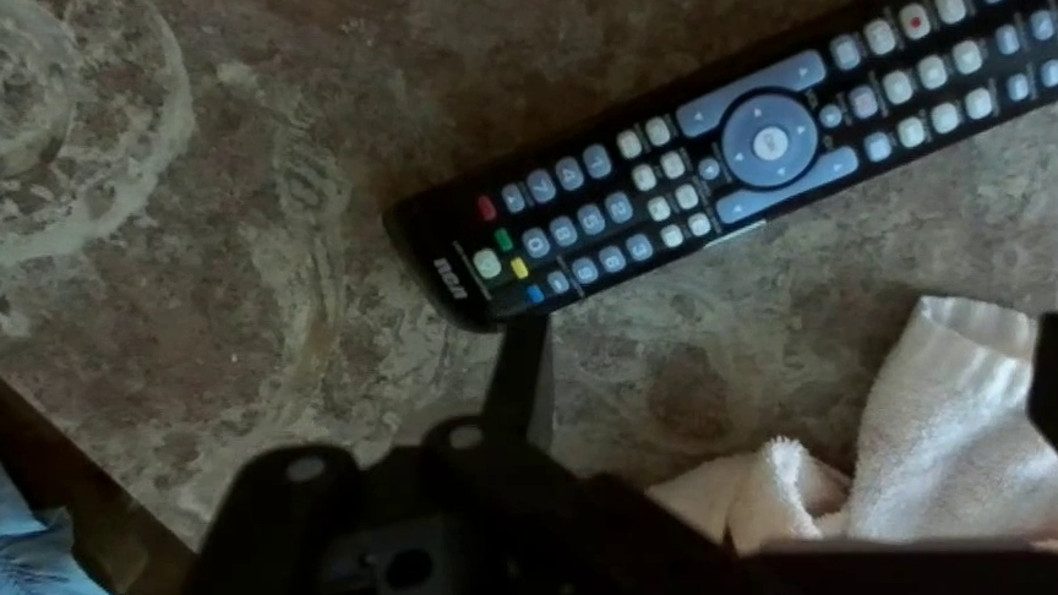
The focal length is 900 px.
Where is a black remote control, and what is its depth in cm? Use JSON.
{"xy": [948, 53], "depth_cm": 22.9}
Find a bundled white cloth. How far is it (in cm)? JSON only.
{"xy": [959, 473], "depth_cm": 29.1}
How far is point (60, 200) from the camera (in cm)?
26.3
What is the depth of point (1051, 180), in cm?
27.8
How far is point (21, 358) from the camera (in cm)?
28.3
